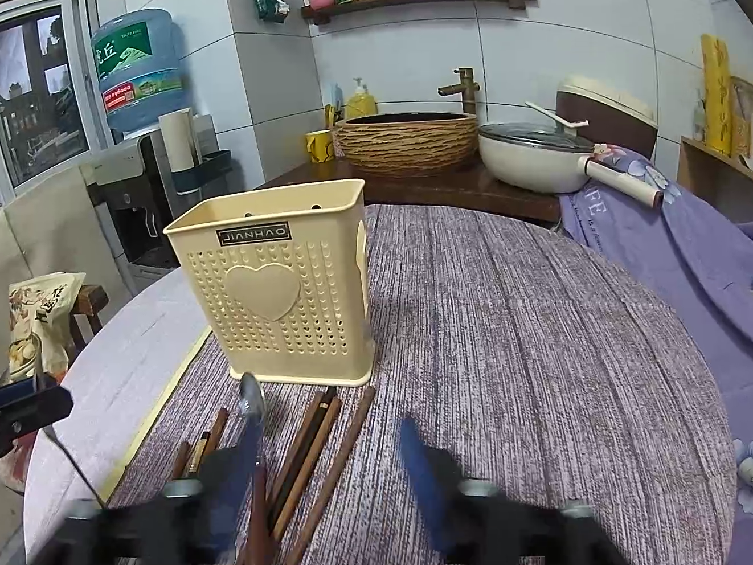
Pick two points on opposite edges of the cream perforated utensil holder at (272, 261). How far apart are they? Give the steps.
Physical span ~ 16.7 cm
Edges: (263, 189), (275, 381)
Apparent span = sqrt((275 - 263)**2 + (381 - 189)**2) = 192 px
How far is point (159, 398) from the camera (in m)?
0.32
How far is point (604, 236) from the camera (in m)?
0.51
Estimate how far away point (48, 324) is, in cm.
49.4
